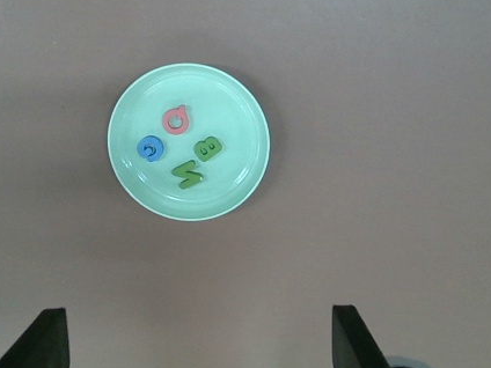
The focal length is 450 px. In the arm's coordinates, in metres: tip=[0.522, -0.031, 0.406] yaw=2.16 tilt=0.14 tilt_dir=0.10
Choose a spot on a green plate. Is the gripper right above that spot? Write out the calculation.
Green plate: at (234, 113)
Where the gripper would land: (239, 120)
Offset right in the image ≈ -0.007 m
Offset up in the image ≈ 0.008 m
Image right, in the arm's axes = (cos(yaw), sin(yaw)) = (cos(2.16), sin(2.16)) = (-0.556, 0.831)
Image up, in the arm's axes = (-sin(yaw), cos(yaw)) = (-0.831, -0.556)
Move = offset right × image right + offset up × image up = -0.007 × (-0.556, 0.831) + 0.008 × (-0.831, -0.556) = (-0.003, -0.010) m
Target = tip + move = (0.522, -0.031) + (-0.003, -0.010) = (0.519, -0.041) m
Length of the move = √((-0.003)² + (-0.010)²) = 0.010 m
Lined up (within 0.02 m)? 0.010 < 0.02, so yes
